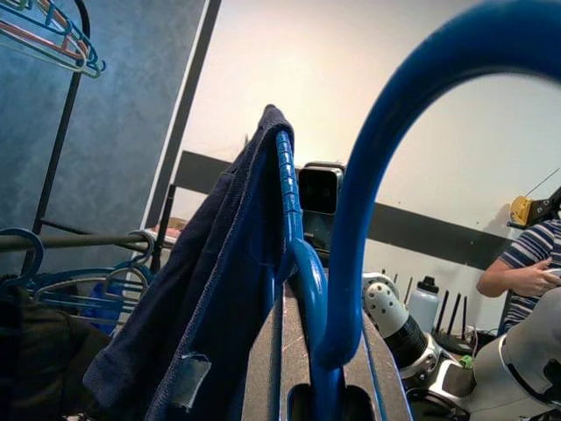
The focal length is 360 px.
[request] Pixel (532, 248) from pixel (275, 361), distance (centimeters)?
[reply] 140.8
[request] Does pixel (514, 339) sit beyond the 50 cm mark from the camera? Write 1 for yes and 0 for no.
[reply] 0
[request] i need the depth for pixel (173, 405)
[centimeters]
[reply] 11.3
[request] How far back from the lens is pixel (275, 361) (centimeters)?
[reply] 6.8
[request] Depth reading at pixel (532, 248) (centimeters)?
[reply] 119.2
